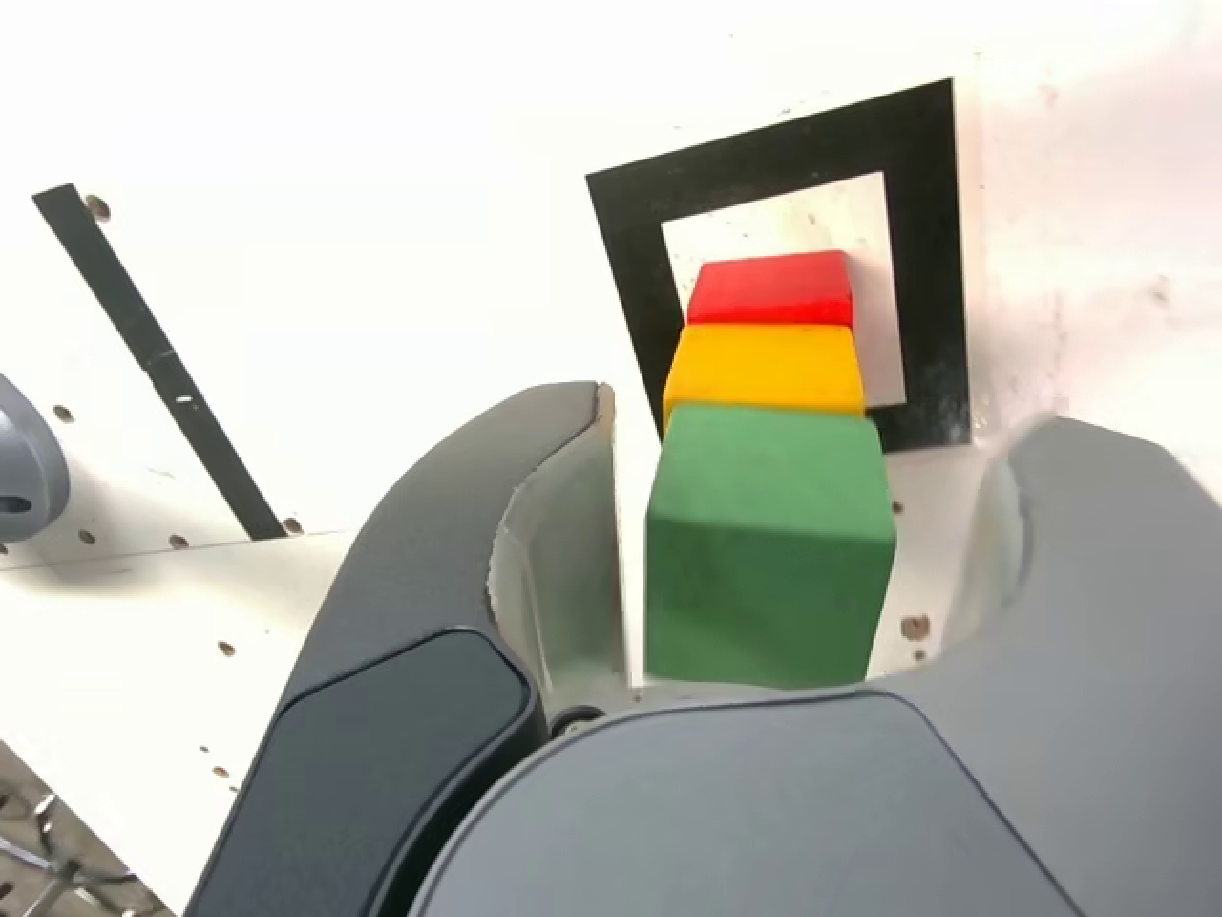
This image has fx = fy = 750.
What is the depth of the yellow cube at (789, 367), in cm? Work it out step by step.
Real size ≈ 3.9 cm
Edge pixels: (668, 375), (858, 364)
Apparent size = √((858 − 668)² + (375 − 364)²) = 190 px
Distance from the camera = focal length × real size / apparent size = 750 × 3.9 / 190 = 15.4 cm
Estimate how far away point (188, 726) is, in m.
0.417
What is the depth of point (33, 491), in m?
0.316
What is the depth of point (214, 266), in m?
0.254
